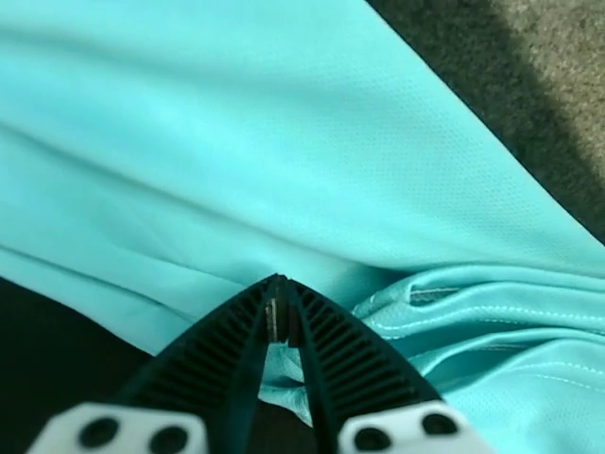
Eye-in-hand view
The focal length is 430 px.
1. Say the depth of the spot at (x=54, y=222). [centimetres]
roughly 17.0 cm
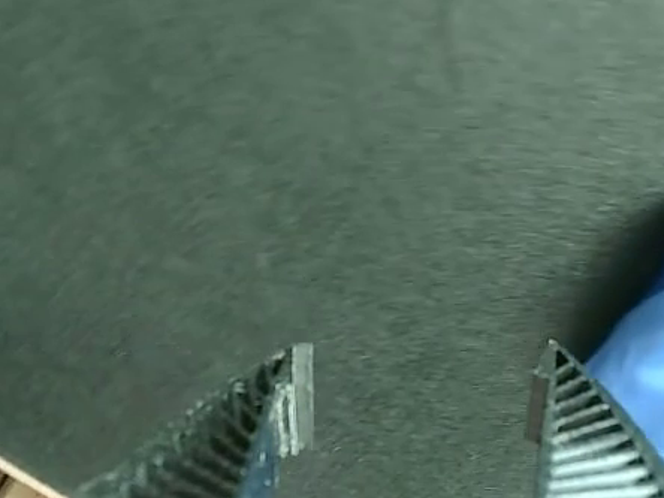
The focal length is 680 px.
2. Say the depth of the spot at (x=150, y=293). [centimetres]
roughly 24.7 cm
